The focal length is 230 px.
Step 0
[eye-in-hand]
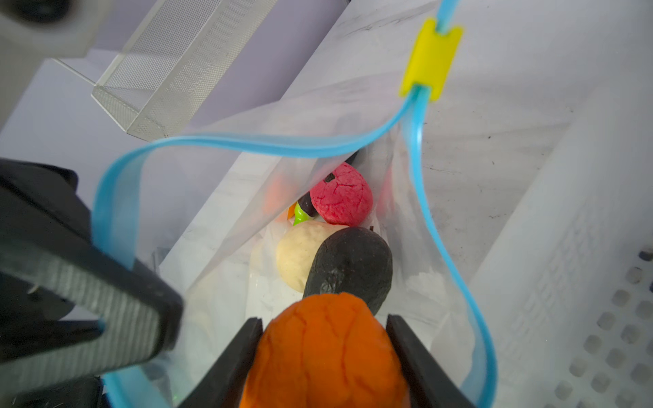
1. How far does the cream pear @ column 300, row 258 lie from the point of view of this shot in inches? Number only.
8.3
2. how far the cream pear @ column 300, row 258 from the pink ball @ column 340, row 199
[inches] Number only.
2.7
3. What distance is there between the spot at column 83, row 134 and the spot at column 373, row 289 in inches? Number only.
20.6
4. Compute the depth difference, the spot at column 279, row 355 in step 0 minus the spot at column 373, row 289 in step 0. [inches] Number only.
-3.5
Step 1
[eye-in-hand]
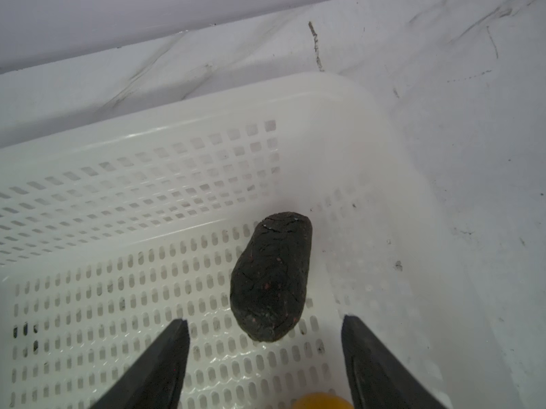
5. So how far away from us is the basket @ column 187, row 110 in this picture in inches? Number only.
4.6
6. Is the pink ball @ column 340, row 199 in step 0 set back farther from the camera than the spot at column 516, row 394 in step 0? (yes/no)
yes
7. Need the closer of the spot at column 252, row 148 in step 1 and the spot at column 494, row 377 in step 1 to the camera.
spot at column 494, row 377 in step 1
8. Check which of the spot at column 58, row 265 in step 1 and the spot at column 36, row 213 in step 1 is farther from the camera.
spot at column 58, row 265 in step 1
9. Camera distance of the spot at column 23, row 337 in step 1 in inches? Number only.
7.5
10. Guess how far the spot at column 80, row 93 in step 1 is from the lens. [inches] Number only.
9.4
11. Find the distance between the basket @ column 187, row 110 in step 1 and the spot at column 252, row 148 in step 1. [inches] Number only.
1.7
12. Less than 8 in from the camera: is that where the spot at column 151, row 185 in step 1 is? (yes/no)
yes
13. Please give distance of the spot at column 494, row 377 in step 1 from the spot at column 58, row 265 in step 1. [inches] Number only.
11.7
